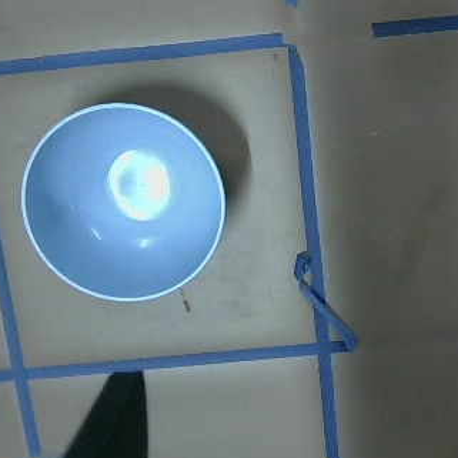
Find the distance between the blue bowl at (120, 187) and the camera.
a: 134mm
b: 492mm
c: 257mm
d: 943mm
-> b
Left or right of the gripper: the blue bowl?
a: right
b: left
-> b
